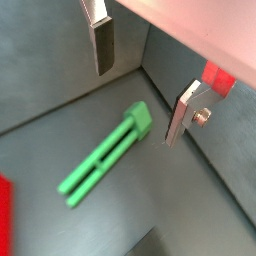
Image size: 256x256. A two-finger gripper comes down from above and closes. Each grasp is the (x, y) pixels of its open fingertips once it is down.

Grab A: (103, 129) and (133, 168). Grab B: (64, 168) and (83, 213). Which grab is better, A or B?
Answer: A

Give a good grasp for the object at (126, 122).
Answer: [[106, 131], [129, 165]]

